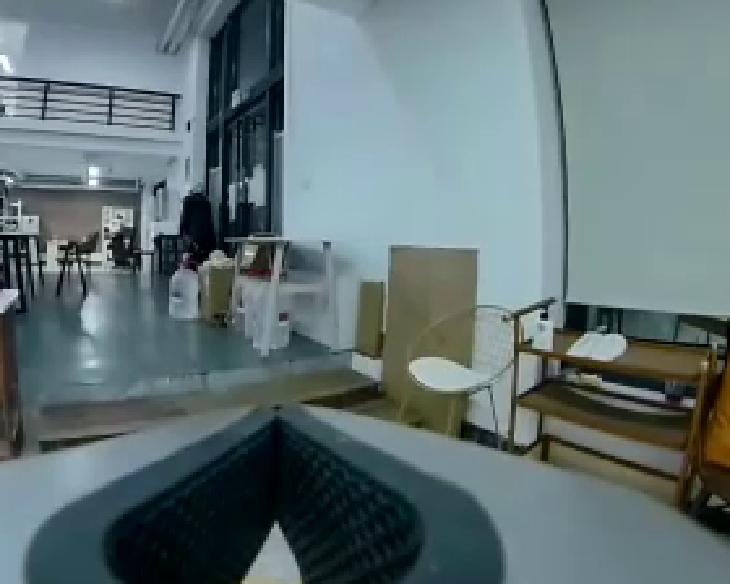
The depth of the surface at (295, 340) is 2.91 m.
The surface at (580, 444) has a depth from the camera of 1.71 m.
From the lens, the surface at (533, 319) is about 1.63 m away.
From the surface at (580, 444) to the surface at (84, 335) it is 3.10 m.
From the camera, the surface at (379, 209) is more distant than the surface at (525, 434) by 0.72 m.
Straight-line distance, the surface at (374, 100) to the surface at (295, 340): 1.80 m.
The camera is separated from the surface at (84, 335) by 2.50 m.
